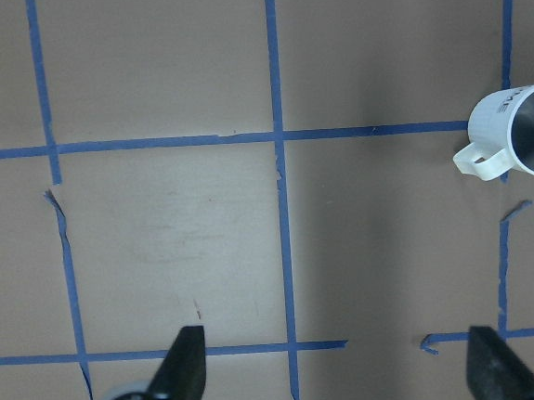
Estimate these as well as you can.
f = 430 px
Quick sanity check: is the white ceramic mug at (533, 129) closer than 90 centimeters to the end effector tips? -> yep
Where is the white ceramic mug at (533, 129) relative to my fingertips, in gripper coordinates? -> 23.0 centimeters right / 7.9 centimeters up / 30.3 centimeters forward
